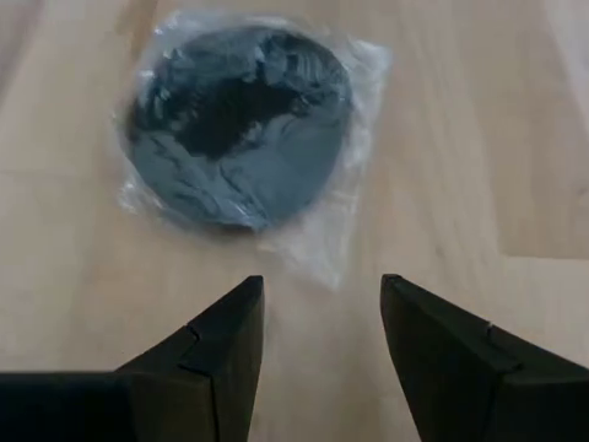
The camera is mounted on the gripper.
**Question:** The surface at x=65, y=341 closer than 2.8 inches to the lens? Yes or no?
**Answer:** No

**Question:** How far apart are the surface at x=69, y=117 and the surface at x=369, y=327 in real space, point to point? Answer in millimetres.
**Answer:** Roughly 152 millimetres

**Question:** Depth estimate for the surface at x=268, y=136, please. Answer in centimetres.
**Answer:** Roughly 14.4 centimetres

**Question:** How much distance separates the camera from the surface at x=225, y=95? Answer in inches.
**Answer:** Roughly 5.8 inches

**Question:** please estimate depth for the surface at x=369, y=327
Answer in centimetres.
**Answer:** Roughly 14.1 centimetres

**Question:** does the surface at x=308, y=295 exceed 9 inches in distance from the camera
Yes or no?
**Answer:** No

